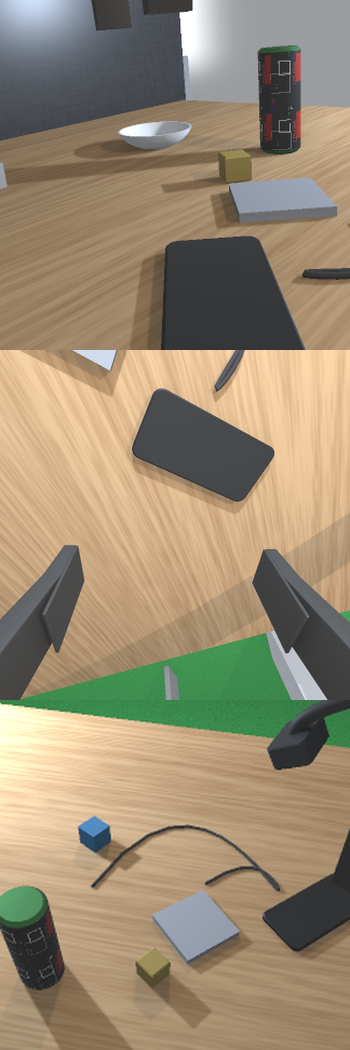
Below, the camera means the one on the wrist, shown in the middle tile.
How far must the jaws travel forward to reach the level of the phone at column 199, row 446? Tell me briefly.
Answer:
Around 16.0 centimeters forward.
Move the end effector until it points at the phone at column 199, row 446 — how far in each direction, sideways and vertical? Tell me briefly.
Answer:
The offset is 3.9 centimeters to the right and 2.4 centimeters up.
